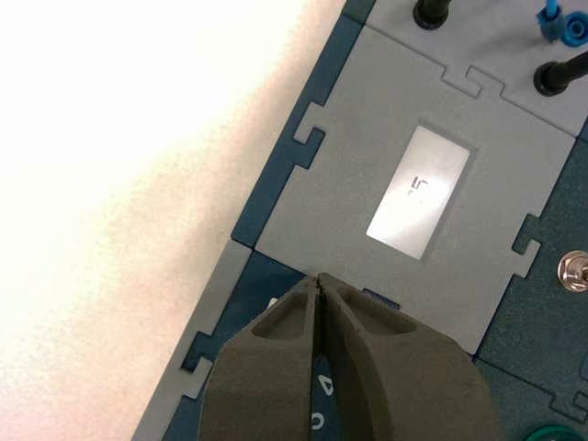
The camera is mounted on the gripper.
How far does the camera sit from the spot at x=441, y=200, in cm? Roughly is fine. 16 centimeters
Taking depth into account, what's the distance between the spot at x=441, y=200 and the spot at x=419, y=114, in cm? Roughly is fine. 4 centimeters
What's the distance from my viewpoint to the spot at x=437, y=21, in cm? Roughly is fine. 16 centimeters
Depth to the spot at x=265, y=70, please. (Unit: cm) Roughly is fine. 16 centimeters
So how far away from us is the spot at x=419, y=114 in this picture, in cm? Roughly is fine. 16 centimeters
